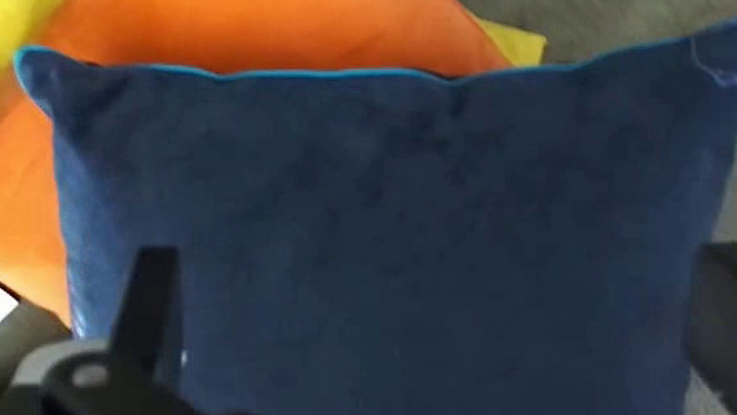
**i need the depth for the spot at (556, 225)
Tell me briefly.**
The spot at (556, 225) sits 21.0 inches from the camera.

**From where this photo was taken, how far away is the spot at (273, 203)? Answer in a sentence.**
From the lens, the spot at (273, 203) is about 20.3 inches away.

**In this picture, how far from the camera is the spot at (186, 348)? Answer in a sentence.**
The camera's distance to the spot at (186, 348) comes out to 21.4 inches.

**Tell me how far it is between the spot at (186, 348) and the spot at (556, 225). Answer in a sentence.**
Between the spot at (186, 348) and the spot at (556, 225), the distance is 8.6 inches.

**Find the distance between the spot at (65, 226) and the camera. Answer in a sentence.**
From where the picture was taken, the spot at (65, 226) is about 21.9 inches away.

**Estimate the camera's range to the spot at (638, 309). Answer in a sentence.**
Relative to the camera, the spot at (638, 309) sits at a depth of 21.8 inches.

**Distance of the spot at (65, 226) relative to the spot at (82, 176)? Answer in a sentence.**
The distance of the spot at (82, 176) from the spot at (65, 226) is about 1.8 inches.

**Along the viewing direction, how far away is the spot at (82, 176)? Answer in a sentence.**
The camera is separated from the spot at (82, 176) by 20.7 inches.

